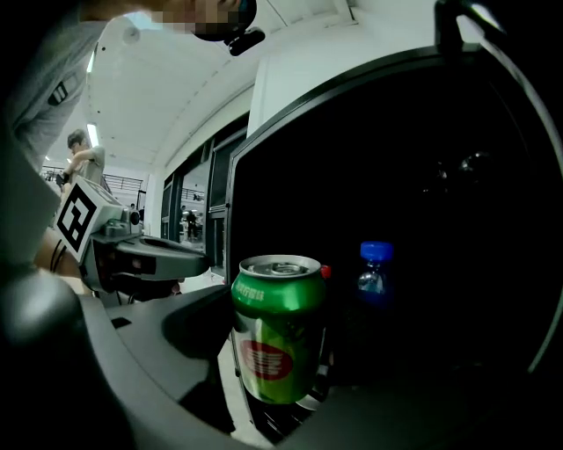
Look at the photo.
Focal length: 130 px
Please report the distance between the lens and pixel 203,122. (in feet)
5
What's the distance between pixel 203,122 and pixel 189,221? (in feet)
6
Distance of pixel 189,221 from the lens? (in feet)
7
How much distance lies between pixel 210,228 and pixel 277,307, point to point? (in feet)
5
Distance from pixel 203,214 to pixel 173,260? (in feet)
5
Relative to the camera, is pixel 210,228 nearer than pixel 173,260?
Nope.
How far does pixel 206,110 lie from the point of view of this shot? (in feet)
5
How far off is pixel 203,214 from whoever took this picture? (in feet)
5
